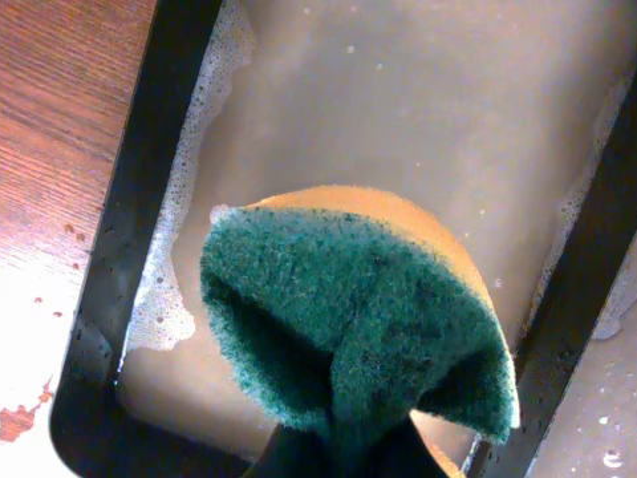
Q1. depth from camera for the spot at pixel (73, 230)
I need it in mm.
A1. About 215 mm.

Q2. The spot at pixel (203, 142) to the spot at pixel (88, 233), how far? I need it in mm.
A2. It's about 73 mm.

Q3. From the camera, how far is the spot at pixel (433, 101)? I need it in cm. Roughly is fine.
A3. Close to 19 cm.

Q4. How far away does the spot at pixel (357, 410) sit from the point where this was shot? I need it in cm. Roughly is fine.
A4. About 7 cm from the camera.

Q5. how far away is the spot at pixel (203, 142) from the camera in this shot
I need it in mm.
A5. Estimated at 200 mm.

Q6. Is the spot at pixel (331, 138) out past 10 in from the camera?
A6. no

